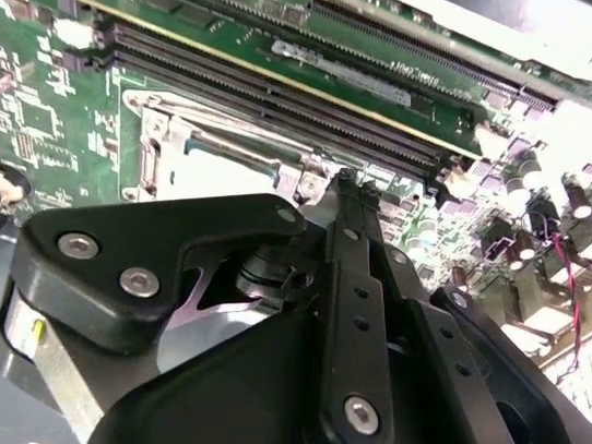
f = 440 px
Input: depth of the spot at (199, 371)
a) 66 millimetres
b) 131 millimetres
c) 33 millimetres
Output: a) 66 millimetres
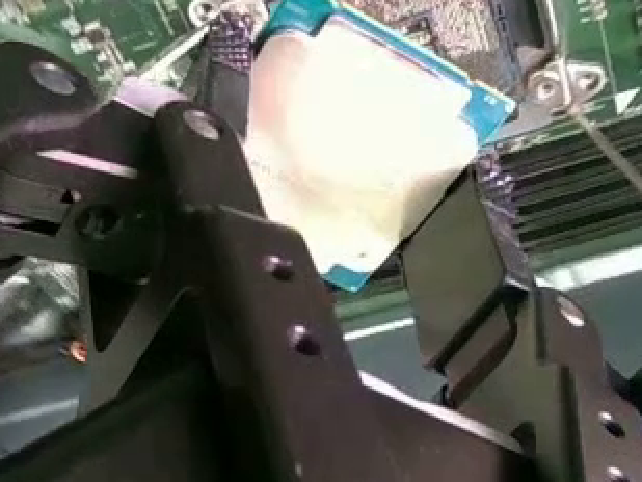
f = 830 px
Input: depth of the spot at (185, 323)
a) 179 millimetres
b) 89 millimetres
c) 126 millimetres
Output: b) 89 millimetres
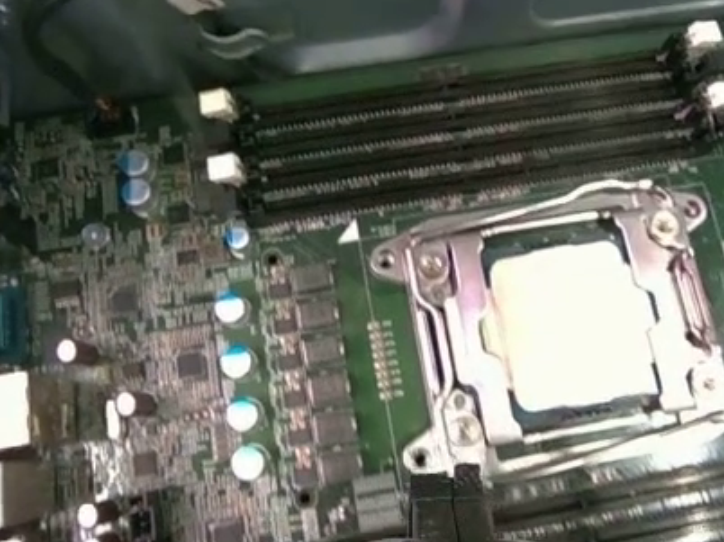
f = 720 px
Input: depth of the spot at (199, 398)
a) 22 millimetres
b) 97 millimetres
c) 46 millimetres
d) 202 millimetres
Output: d) 202 millimetres
